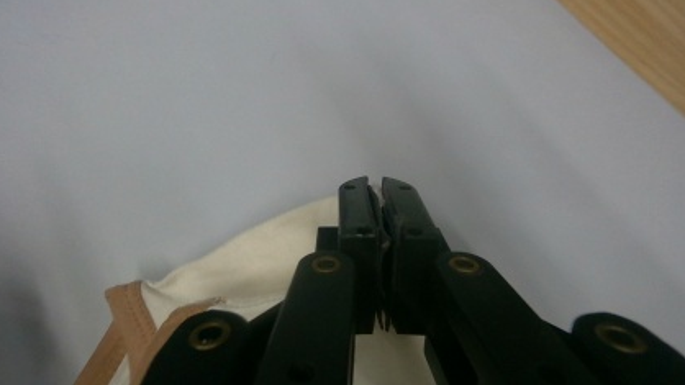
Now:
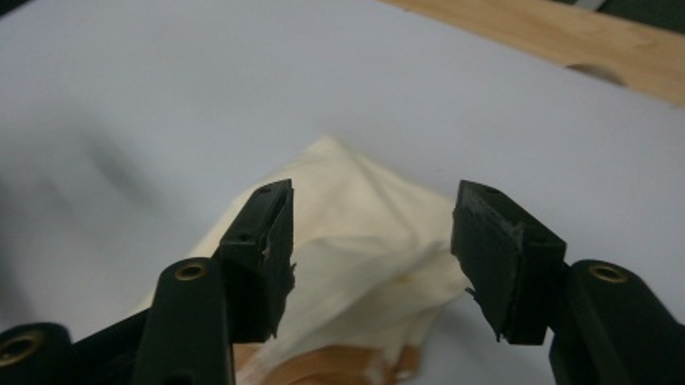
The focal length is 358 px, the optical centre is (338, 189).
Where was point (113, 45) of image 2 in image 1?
[200, 71]
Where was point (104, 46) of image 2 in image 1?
[180, 66]
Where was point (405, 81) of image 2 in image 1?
out of view
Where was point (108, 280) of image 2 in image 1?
out of view
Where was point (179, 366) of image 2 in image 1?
on the gripper
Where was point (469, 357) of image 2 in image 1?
out of view
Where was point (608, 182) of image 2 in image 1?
out of view
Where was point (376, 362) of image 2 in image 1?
out of view
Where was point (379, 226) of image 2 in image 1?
out of view
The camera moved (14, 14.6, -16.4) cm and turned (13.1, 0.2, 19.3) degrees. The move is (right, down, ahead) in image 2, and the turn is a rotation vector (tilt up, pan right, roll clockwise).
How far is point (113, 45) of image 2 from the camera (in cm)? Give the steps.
Same point in image 1: (200, 71)
Lens distortion: small
Corrected for the turn = (200, 71) rotated by (-13.1, -0.2, -19.3) degrees = (186, 205)
Disparity in y = 205 − 45 = 160 px
Pixels from centre = 205 − 189 = 16 px
Depth = (focal length × move down − pixels from centre × move ahead) ÷ disparity = (358 × 14.6 − 16 × (-16.4)) ÷ 160 = (5226.8 − (-262.4)) ÷ 160 = 5489.2 ÷ 160 = 34.3 cm
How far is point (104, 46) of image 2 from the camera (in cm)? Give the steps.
Same point in image 1: (180, 66)
Lens distortion: small
Corrected for the turn = (180, 66) rotated by (-13.1, -0.2, -19.3) degrees = (166, 207)
Disparity in y = 207 − 46 = 161 px
Pixels from centre = 207 − 189 = 18 px
Depth = (focal length × move down − pixels from centre × move ahead) ÷ disparity = (358 × 14.6 − 18 × (-16.4)) ÷ 161 = (5226.8 − (-295.2)) ÷ 161 = 5522 ÷ 161 = 34.3 cm
